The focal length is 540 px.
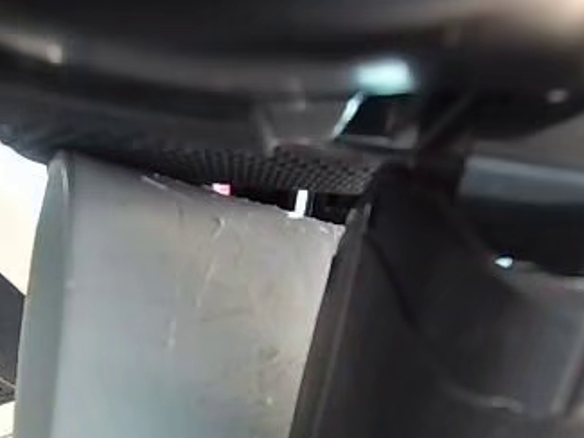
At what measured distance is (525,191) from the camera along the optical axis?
0.208ft

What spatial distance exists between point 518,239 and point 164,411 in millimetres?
60

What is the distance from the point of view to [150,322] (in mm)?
86

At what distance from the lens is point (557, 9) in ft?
0.185

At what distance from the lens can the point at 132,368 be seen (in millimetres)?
84

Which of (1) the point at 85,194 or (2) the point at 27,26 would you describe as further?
(1) the point at 85,194

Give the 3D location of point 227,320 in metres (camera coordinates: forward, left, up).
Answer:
(0.092, 0.011, -0.018)

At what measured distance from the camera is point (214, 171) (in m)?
0.093

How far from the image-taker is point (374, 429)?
6.4 centimetres

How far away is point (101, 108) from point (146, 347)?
0.039 metres

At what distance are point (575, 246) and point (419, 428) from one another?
28 millimetres

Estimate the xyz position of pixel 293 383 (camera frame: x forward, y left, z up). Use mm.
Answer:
(96, 0, -30)

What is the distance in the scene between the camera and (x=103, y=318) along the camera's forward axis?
8.3 cm

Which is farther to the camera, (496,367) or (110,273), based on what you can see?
(110,273)

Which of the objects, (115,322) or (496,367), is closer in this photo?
(496,367)

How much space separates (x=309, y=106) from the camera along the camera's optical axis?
2.54 inches

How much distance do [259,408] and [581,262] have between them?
5.6 centimetres

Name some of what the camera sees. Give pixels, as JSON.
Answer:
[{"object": "cup", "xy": [150, 402]}]
